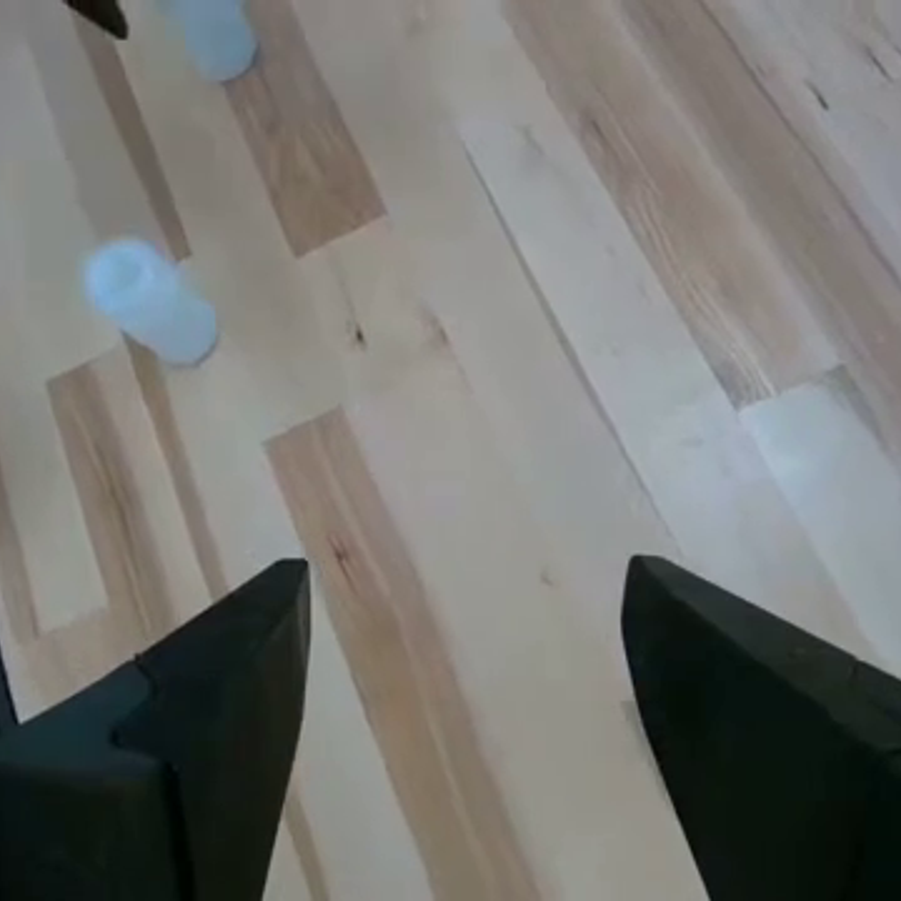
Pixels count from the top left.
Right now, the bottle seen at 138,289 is 9.5 inches from the gripper tips.
